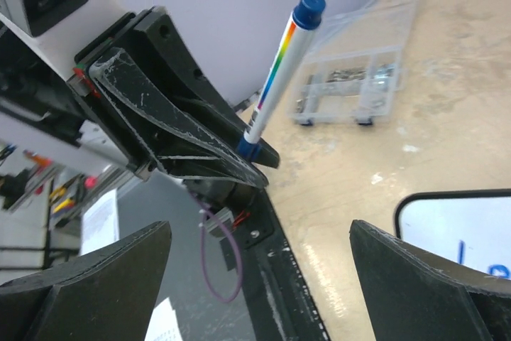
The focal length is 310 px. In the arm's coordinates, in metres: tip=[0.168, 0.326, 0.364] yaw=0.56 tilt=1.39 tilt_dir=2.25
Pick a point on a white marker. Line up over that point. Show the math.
White marker: pixel (301, 26)
Spot straight below the gripper: (403, 310)
Offset right in the picture ≈ 0.054 m (as if seen from straight overhead; perspective puts the point's pixel left of the landing spot)
Offset up in the picture ≈ 0.041 m
Picture right, in the arm's axes = (cos(yaw), sin(yaw)) = (cos(0.56), sin(0.56)) = (0.847, 0.531)
Picture up, in the arm's axes = (-sin(yaw), cos(yaw)) = (-0.531, 0.847)
Move = offset right × picture right + offset up × picture up = 0.054 × (0.847, 0.531) + 0.041 × (-0.531, 0.847) = (0.024, 0.063) m
Target = tip + move = (0.168, 0.326) + (0.024, 0.063) = (0.192, 0.389) m
Distance to move = √(0.024² + 0.063²) = 0.067 m
Already lined up (within 0.02 m)? 0.067 ≥ 0.02, so no
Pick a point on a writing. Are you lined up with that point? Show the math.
Writing: pixel (502, 269)
Spot straight below the gripper: (403, 310)
Offset right in the picture ≈ 0.105 m
Offset up in the picture ≈ 0.006 m
Picture right, in the arm's axes = (cos(yaw), sin(yaw)) = (cos(0.56), sin(0.56)) = (0.847, 0.531)
Picture up, in the arm's axes = (-sin(yaw), cos(yaw)) = (-0.531, 0.847)
Move = offset right × picture right + offset up × picture up = 0.105 × (0.847, 0.531) + 0.006 × (-0.531, 0.847) = (0.086, 0.061) m
Target = tip + move = (0.168, 0.326) + (0.086, 0.061) = (0.254, 0.387) m
Distance to move = √(0.086² + 0.061²) = 0.105 m
Lined up (within 0.02 m)? 0.105 ≥ 0.02, so no
